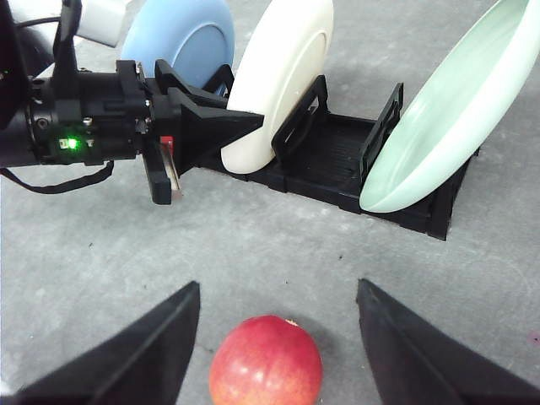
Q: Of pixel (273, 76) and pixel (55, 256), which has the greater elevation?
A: pixel (273, 76)
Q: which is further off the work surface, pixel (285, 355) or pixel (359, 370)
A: pixel (285, 355)
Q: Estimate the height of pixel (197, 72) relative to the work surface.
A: ~4.1 inches
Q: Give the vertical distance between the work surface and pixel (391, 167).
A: ~2.0 inches
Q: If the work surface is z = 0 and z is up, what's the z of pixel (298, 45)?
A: ~6.2 inches
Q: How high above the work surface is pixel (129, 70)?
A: ~7.6 inches
